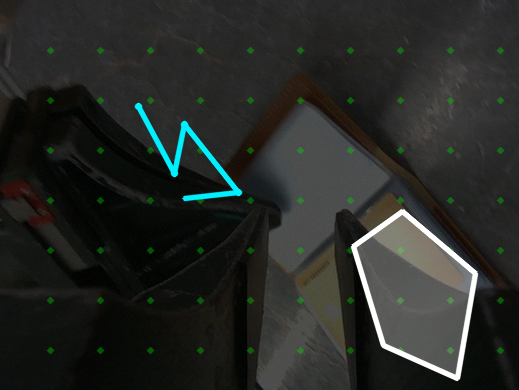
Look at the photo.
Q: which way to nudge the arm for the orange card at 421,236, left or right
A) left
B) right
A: B) right
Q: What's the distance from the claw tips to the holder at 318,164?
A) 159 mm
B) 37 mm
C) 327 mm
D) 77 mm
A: D) 77 mm
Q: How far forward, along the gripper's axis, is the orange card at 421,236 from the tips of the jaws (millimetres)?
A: 17 mm.
